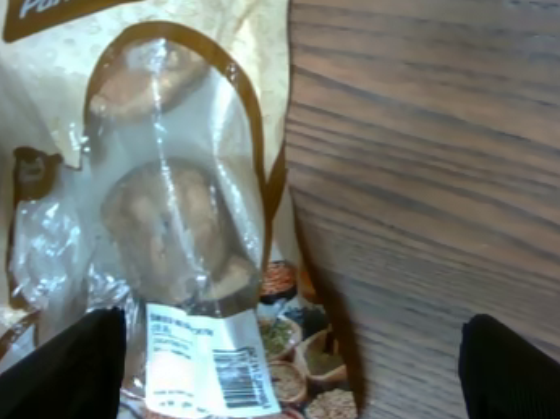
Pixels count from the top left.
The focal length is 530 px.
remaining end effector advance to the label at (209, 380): 5.9 centimeters.
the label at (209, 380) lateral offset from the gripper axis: 3.0 centimeters left.
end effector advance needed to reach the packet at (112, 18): 10.6 centimeters.
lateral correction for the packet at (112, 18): Left.
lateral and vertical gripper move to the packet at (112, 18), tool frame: 6.3 centimeters left, 3.7 centimeters up.
